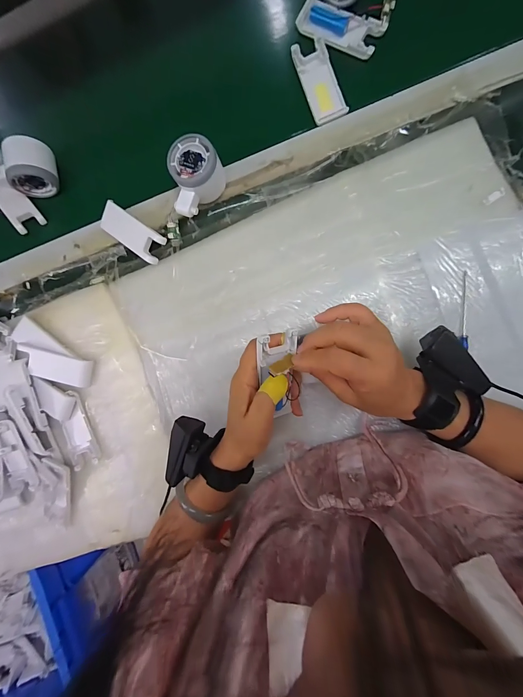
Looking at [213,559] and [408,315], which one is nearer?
[213,559]

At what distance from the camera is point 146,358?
40.2cm

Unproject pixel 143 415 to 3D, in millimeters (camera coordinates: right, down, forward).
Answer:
(-160, 92, 401)

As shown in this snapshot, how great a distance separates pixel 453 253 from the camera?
0.340 m

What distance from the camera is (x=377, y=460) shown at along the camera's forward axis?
0.304 metres

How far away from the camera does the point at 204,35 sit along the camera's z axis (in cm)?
64.9

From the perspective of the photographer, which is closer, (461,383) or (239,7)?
(461,383)

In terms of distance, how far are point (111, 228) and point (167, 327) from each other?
15.5 centimetres

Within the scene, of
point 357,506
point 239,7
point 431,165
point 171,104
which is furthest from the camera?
point 171,104

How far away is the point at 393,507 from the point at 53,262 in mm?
524

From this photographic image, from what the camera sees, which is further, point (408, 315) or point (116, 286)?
point (116, 286)

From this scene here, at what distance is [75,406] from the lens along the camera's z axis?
41.2 centimetres

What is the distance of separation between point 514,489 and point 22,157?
0.634 meters

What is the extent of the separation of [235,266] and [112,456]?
1.015 feet

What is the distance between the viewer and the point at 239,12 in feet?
2.008

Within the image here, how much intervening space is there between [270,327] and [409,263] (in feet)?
0.599

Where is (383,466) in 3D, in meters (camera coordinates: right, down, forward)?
(0.122, 0.119, 0.295)

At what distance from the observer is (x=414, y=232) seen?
0.340m

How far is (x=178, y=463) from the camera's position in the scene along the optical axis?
0.311 meters

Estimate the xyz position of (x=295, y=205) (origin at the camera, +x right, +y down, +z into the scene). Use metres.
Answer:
(0.043, -0.179, 0.367)

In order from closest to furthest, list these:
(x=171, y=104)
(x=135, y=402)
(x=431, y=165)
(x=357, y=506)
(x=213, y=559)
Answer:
(x=357, y=506) → (x=213, y=559) → (x=431, y=165) → (x=135, y=402) → (x=171, y=104)

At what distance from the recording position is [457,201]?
13.15 inches

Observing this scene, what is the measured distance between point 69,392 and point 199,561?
0.276 meters
